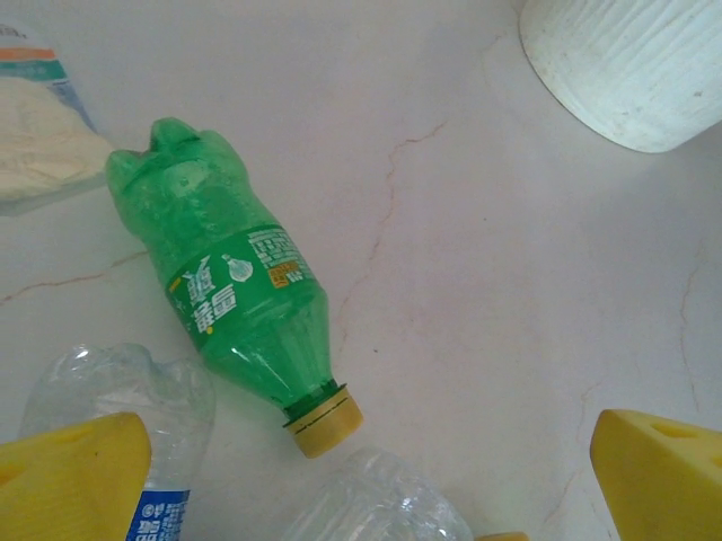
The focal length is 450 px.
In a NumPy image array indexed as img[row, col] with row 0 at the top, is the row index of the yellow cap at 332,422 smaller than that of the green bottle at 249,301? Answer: no
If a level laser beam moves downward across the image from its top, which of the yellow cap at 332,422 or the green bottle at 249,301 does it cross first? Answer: the green bottle
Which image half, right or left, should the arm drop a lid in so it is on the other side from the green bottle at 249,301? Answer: right
